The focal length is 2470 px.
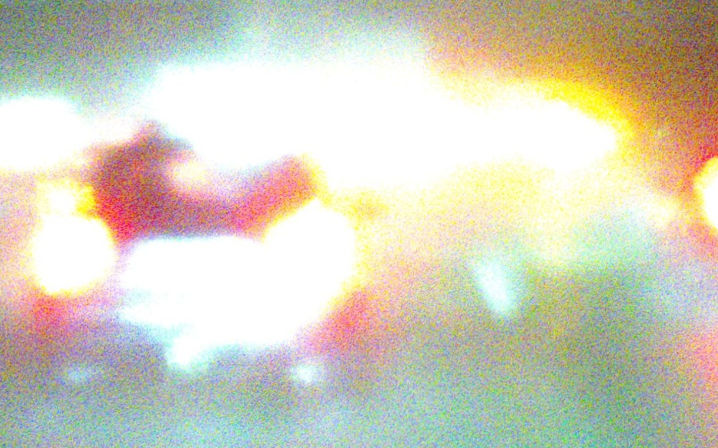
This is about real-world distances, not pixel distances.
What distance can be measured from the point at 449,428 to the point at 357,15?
54176 mm

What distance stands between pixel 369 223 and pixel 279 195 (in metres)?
0.44

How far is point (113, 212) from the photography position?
37.6ft

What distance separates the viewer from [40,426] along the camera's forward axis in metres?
11.5

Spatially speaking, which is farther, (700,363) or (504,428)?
(700,363)

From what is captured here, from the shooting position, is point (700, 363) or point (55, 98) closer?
point (55, 98)

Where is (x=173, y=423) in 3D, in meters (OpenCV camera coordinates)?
(-0.85, 0.91, 11.46)

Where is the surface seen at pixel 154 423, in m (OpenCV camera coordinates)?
(-0.95, 0.93, 11.60)

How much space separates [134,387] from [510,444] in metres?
1.77

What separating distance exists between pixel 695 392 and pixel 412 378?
2.03 metres

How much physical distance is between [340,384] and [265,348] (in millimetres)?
386

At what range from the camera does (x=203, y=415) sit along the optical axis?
11.6 metres

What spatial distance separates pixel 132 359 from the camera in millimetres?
11429

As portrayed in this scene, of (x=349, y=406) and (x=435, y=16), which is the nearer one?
(x=349, y=406)

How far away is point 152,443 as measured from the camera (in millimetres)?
11080

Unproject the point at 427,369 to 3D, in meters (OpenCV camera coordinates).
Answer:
(0.39, 0.83, 14.15)

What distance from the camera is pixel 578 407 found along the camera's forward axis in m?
12.6

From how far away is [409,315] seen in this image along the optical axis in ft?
38.1

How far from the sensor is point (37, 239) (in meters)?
11.5

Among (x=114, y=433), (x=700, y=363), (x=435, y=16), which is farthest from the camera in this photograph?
(x=435, y=16)

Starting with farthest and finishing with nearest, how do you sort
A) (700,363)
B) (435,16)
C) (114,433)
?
(435,16)
(700,363)
(114,433)

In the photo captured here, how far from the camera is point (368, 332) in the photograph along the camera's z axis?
37.5 feet

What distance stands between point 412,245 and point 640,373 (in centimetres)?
302
